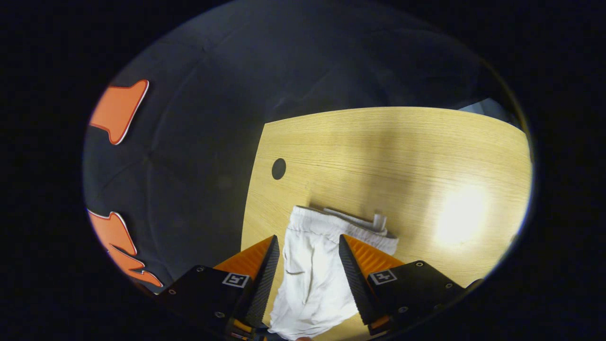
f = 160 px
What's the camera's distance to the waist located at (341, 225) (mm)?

Around 199 mm

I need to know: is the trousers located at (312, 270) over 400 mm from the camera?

No

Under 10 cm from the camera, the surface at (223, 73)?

No

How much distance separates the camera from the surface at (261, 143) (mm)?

Around 461 mm

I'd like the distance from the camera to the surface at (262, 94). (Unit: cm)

Around 36.2 cm

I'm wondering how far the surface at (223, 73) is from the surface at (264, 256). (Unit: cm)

Around 41.0 cm

